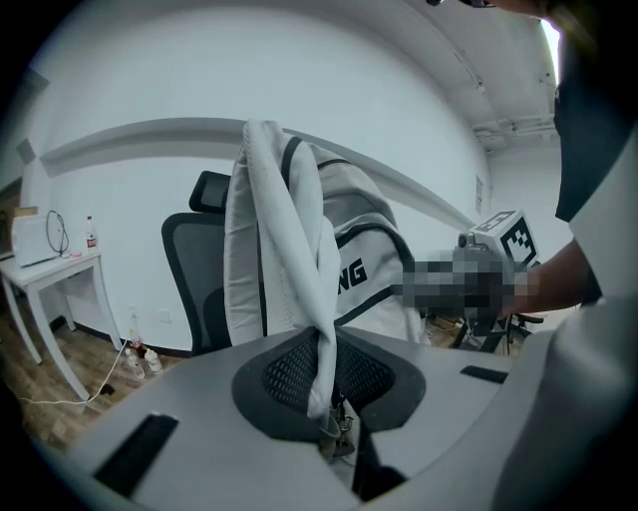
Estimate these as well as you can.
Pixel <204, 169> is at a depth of 0.599 m.
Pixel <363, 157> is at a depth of 0.746 m.
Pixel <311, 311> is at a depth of 0.093 m.
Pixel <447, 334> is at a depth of 1.305 m.
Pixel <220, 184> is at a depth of 0.495 m.
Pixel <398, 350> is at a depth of 0.067 m.
